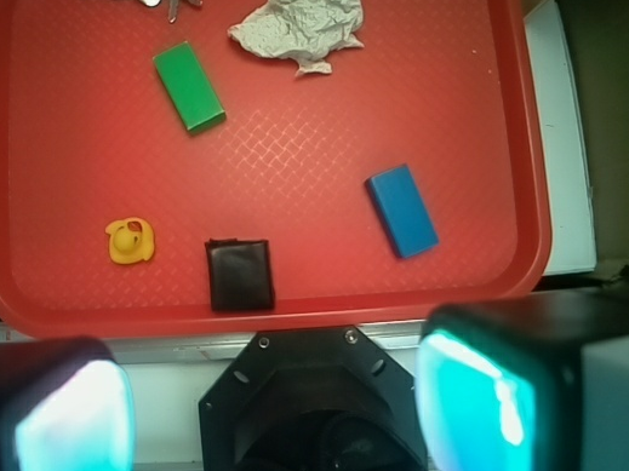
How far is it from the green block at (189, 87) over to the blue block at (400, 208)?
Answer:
7.1 inches
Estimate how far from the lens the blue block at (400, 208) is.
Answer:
11.7 inches
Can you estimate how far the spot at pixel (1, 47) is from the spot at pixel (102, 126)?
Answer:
4.2 inches
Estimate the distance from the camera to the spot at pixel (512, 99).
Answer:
12.4 inches
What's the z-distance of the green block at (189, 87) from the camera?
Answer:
11.2 inches
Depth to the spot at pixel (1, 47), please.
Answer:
10.7 inches
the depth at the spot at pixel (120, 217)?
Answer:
11.2 inches
